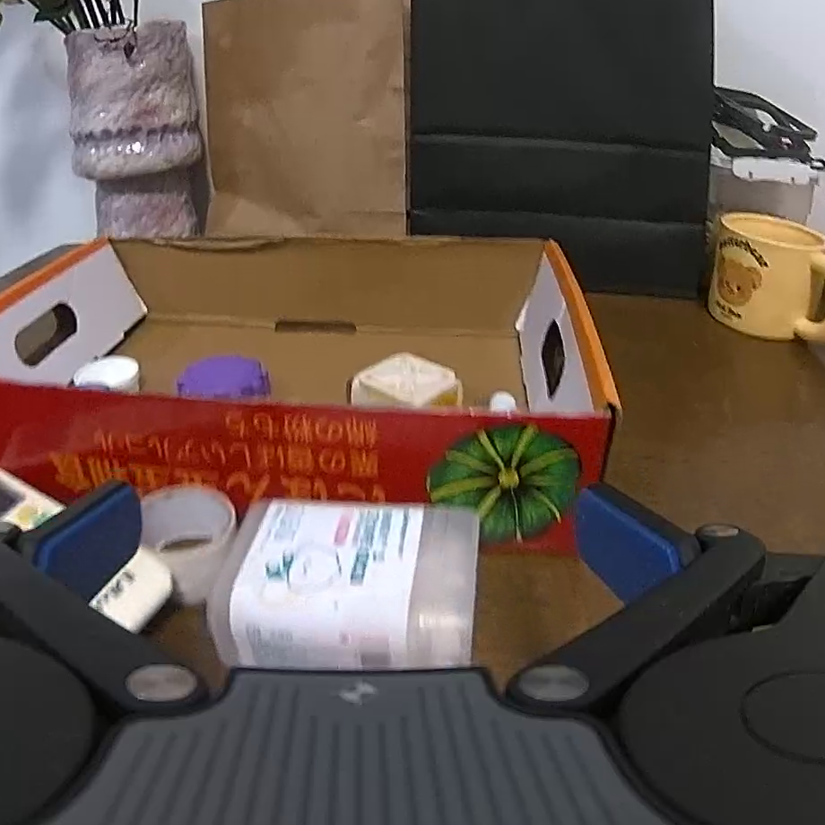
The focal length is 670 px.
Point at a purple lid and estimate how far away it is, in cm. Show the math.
Position in the image: (221, 377)
Edges: (178, 376), (268, 376)
Apparent size = 268 - 178 = 90 px
True size ≈ 5.3 cm
Distance = focal length · true size / apparent size = 670 · 5.3 / 90 = 39.5 cm
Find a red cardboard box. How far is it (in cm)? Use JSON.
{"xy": [316, 308], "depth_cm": 47.5}
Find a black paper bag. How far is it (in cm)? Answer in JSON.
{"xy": [560, 77], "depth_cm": 48.8}
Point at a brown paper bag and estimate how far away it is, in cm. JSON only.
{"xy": [301, 65], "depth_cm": 57.6}
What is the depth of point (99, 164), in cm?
58.0
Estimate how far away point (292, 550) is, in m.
0.209
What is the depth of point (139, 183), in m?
0.606
